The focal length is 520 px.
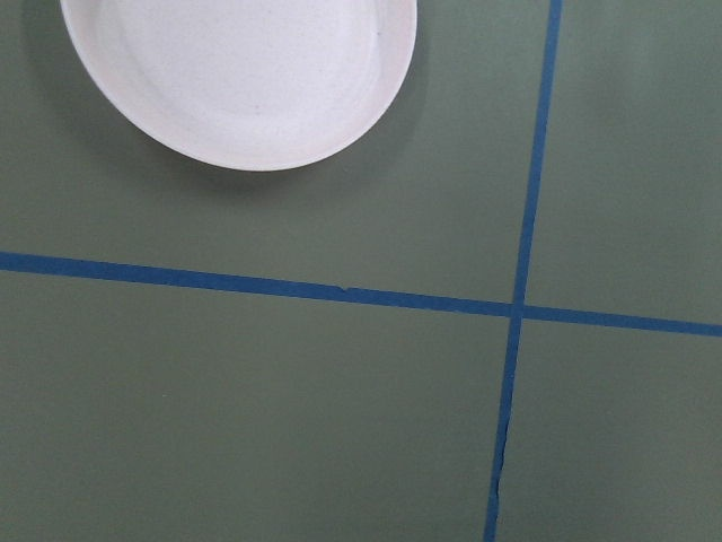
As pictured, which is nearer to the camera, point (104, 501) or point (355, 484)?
point (104, 501)

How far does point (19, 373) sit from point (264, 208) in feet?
0.549

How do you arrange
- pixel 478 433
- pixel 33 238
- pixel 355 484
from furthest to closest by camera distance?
pixel 478 433
pixel 355 484
pixel 33 238

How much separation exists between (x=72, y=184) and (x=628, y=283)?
40.0 cm

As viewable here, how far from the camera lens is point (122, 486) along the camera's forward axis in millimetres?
313

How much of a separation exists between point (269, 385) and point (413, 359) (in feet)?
0.330

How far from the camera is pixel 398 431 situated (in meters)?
0.365

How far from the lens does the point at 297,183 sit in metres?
0.335

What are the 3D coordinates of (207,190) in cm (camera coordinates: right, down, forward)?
(-9.4, -5.1, 31.9)

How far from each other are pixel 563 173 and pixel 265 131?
22.4 cm

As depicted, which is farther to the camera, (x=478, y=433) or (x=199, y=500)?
(x=478, y=433)

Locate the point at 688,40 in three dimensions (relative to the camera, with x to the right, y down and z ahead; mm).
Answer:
(267, -190, 424)

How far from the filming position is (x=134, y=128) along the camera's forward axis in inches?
12.03

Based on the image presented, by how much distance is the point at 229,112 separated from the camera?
0.316 meters

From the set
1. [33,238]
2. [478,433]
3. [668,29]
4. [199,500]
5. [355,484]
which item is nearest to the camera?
[33,238]

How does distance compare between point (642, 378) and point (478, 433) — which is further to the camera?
point (642, 378)

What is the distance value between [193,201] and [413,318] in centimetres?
16.4

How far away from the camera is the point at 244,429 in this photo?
333mm

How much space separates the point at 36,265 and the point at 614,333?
405mm

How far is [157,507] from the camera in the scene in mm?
319

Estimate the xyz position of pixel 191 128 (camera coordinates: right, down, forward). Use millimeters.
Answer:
(-98, -84, 302)

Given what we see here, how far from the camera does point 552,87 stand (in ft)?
1.273

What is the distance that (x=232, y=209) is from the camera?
32.4cm
